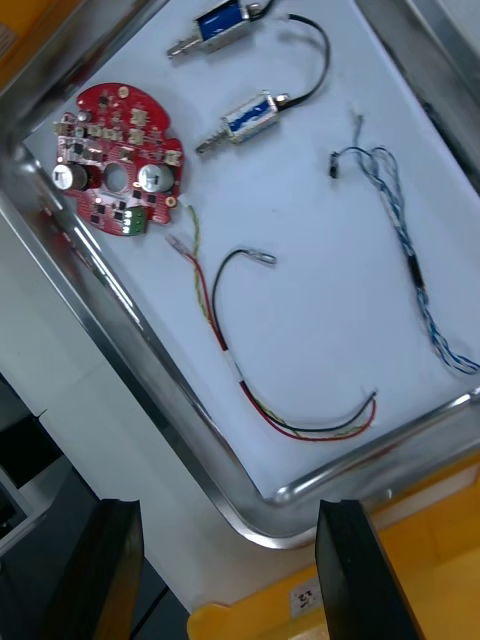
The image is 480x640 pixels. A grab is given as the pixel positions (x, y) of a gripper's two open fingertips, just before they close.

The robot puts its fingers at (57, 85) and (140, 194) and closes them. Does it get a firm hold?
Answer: No

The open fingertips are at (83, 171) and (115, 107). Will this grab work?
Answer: No

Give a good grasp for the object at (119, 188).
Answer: [[71, 201], [143, 80]]

